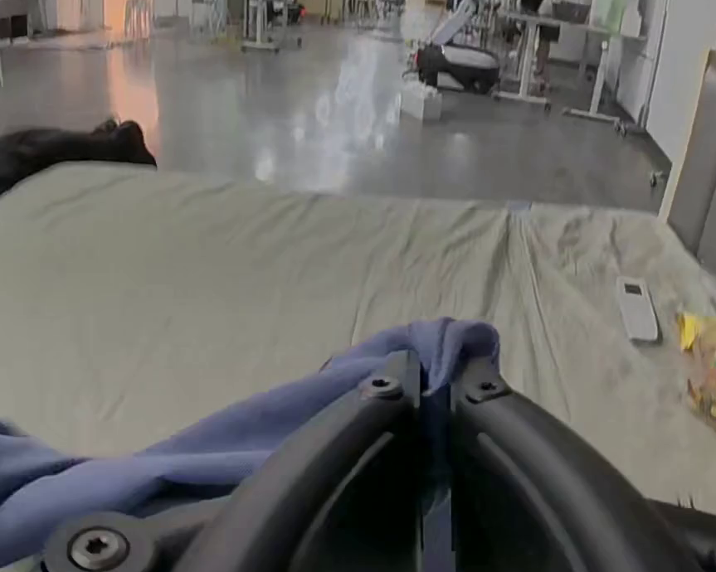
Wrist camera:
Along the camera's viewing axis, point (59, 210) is 865 millimetres out.
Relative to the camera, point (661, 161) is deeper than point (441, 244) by 1649 millimetres.
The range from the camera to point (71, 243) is 777 millimetres.
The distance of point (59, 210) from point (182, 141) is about 1890 millimetres.
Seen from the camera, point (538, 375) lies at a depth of 570 millimetres.
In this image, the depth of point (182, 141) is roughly 2578 millimetres.
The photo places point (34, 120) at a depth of 2820 millimetres.
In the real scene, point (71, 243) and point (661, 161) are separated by 3039 millimetres, point to point.
